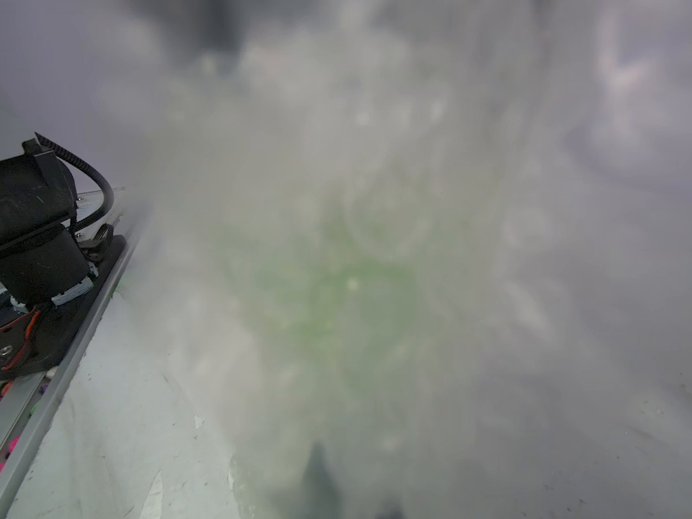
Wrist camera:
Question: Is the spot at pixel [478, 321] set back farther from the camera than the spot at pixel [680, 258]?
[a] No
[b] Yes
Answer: [a] No

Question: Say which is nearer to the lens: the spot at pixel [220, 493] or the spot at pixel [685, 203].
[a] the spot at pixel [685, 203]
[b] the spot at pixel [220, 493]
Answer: [b] the spot at pixel [220, 493]

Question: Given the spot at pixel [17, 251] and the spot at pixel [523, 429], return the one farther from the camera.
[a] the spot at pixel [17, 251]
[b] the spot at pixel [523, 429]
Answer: [a] the spot at pixel [17, 251]

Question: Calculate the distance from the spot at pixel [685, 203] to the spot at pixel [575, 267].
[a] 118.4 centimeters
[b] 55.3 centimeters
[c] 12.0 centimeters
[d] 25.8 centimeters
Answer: [d] 25.8 centimeters

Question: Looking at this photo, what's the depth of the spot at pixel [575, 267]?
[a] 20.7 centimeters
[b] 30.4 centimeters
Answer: [b] 30.4 centimeters

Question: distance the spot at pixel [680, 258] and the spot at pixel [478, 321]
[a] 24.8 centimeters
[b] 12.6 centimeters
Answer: [a] 24.8 centimeters

